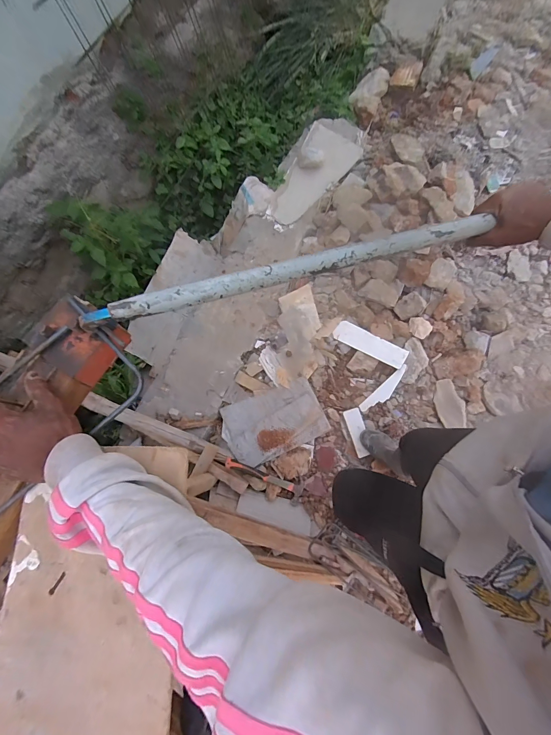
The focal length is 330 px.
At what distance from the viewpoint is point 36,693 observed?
1.130 ft

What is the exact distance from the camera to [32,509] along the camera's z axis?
1.321 feet

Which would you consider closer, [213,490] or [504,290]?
[213,490]

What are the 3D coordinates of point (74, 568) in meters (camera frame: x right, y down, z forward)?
(-0.236, 0.235, 0.385)

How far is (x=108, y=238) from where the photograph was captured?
1.39 m

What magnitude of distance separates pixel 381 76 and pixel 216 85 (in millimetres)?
988

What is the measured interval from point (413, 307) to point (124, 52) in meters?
1.57

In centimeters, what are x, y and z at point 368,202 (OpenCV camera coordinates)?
(43.0, -76.2, 151.9)

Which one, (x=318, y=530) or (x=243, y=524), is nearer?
(x=243, y=524)

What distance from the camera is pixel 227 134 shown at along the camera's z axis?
72.05 inches

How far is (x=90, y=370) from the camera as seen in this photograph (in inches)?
18.00

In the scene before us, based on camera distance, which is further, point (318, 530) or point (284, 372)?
point (284, 372)

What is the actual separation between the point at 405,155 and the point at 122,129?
1324 millimetres

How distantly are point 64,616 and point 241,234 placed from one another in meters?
1.55

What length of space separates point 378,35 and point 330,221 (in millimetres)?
1322

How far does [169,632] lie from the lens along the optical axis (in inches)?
9.40

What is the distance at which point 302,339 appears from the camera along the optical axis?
1457mm

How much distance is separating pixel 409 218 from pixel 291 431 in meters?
1.13

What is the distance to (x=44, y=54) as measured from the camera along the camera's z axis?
44.35 inches

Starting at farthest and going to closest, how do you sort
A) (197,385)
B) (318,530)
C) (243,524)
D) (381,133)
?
1. (381,133)
2. (197,385)
3. (318,530)
4. (243,524)

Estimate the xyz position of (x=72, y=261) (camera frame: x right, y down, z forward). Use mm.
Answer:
(-988, -516, 1595)

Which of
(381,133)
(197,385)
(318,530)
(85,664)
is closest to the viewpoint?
(85,664)

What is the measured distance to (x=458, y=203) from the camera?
1.58 m
